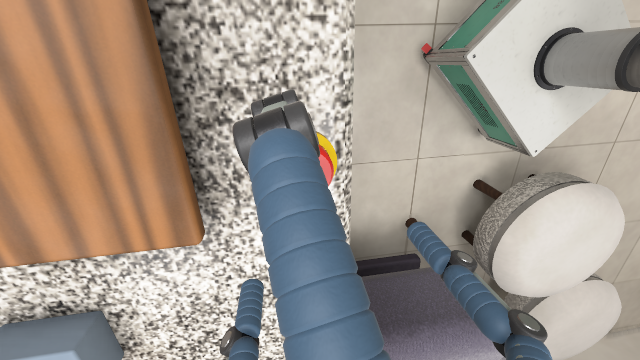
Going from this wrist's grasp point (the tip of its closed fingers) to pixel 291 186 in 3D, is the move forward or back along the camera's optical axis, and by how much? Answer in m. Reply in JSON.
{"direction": "back", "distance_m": 0.126}

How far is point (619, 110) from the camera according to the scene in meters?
1.420

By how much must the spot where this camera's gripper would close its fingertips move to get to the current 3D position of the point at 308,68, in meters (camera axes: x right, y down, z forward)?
(-0.011, -0.124, 0.059)

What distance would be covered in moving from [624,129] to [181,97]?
2.226m

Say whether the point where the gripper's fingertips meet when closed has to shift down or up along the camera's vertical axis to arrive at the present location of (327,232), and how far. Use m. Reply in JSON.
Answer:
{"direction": "up", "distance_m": 0.016}

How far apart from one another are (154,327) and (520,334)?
1.245 ft

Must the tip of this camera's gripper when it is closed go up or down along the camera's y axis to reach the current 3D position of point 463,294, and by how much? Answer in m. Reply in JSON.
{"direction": "down", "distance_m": 0.033}

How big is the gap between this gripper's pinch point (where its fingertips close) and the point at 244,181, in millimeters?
123

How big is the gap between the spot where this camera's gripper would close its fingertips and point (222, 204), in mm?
142

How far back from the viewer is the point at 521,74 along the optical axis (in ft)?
2.992

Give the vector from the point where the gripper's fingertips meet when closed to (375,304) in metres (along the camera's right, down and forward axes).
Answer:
(0.201, 0.428, 0.782)

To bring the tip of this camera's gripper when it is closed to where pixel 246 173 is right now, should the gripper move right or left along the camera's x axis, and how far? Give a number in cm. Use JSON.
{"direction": "left", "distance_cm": 7.4}

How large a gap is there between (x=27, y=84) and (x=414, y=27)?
1.232m

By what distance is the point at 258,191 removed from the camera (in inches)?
2.03

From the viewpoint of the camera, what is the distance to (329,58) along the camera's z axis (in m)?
0.233

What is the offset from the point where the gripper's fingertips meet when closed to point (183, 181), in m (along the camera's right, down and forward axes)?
(-0.113, -0.024, 0.042)

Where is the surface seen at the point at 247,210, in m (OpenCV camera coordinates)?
(-0.077, 0.033, 0.280)

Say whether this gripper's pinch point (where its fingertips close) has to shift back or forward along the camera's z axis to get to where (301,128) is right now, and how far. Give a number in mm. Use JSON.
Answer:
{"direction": "back", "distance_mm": 116}

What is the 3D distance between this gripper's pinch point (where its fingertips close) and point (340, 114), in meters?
0.123

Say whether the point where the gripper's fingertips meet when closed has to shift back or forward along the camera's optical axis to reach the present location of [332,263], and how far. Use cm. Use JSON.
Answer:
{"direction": "back", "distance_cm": 13.2}
